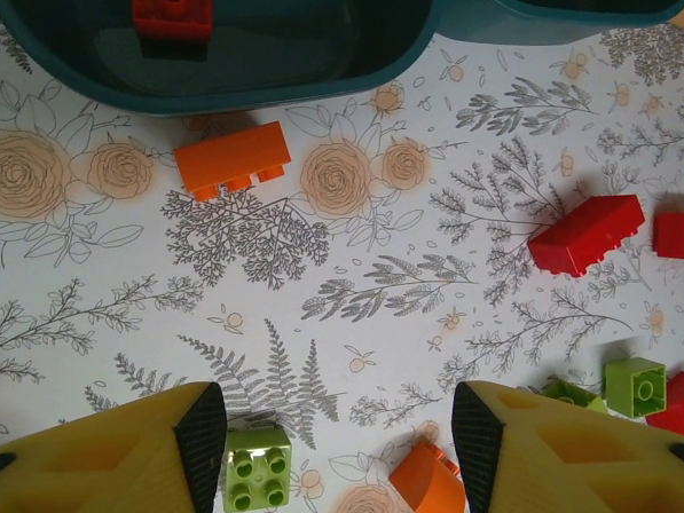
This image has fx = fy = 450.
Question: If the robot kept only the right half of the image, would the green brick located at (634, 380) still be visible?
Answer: yes

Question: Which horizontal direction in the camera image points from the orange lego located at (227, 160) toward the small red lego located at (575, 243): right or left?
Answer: right

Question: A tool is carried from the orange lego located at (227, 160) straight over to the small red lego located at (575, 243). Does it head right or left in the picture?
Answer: right

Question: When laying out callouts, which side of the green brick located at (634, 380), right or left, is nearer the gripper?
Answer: left

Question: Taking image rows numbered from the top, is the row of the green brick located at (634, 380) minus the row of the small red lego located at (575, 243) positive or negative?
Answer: positive

